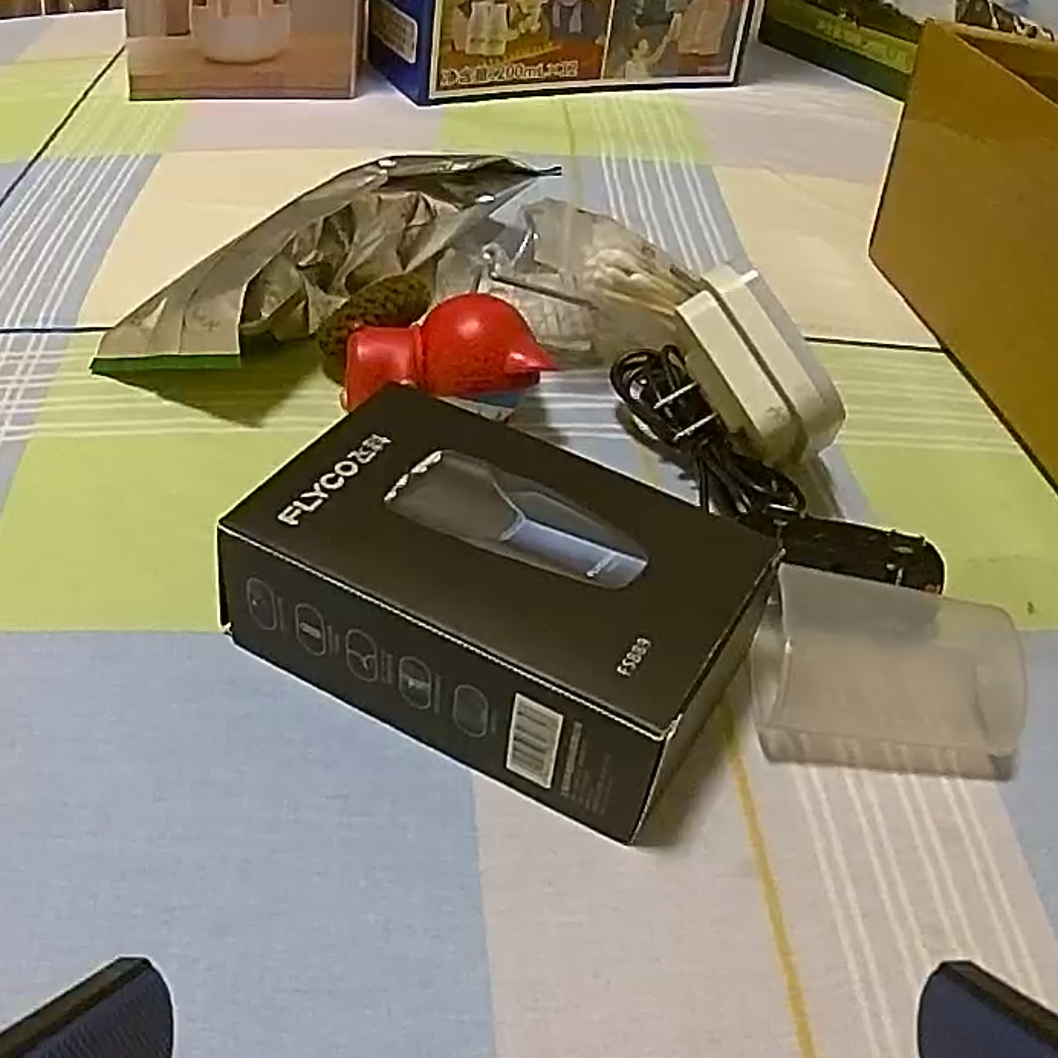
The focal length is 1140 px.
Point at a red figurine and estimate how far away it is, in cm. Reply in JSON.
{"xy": [471, 349], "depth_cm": 36.5}
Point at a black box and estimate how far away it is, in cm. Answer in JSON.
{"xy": [488, 590], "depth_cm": 27.3}
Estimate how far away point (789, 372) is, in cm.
33.8
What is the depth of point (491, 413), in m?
0.380
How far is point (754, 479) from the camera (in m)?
0.364
